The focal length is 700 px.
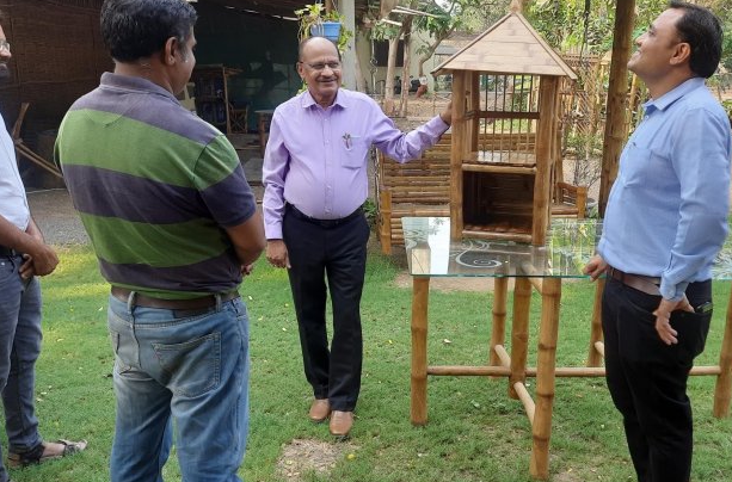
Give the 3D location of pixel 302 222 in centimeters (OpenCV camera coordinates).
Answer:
(-30, -9, 334)

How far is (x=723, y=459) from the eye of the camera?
3.21 metres

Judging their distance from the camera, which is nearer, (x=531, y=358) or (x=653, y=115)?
(x=653, y=115)

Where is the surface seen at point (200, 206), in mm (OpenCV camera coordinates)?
(-442, -90, 1856)

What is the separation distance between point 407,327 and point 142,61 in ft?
11.2

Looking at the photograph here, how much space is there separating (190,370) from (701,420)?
2.76m

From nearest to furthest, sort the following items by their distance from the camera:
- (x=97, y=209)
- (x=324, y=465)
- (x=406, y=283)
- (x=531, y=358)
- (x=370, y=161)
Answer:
1. (x=97, y=209)
2. (x=324, y=465)
3. (x=531, y=358)
4. (x=406, y=283)
5. (x=370, y=161)

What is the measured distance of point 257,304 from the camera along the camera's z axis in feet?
17.6

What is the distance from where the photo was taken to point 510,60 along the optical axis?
2824 mm

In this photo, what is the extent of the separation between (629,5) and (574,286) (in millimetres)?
2509

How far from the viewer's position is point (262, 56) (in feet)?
47.5

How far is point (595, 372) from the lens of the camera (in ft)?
11.6

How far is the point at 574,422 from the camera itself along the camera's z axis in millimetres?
3575

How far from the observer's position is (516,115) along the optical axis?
9.69 ft

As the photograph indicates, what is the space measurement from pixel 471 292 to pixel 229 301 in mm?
3969

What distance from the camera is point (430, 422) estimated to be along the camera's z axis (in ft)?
11.7

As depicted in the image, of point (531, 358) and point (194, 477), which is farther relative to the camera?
point (531, 358)

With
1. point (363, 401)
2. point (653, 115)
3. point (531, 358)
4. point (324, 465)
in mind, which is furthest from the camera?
point (531, 358)

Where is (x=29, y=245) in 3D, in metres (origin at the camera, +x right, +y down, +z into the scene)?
(-1.26, 0.02, 2.60)

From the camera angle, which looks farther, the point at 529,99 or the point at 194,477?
the point at 529,99

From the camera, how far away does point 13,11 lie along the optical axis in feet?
30.0

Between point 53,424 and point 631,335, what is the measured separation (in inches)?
109

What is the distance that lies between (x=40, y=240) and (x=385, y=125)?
164cm
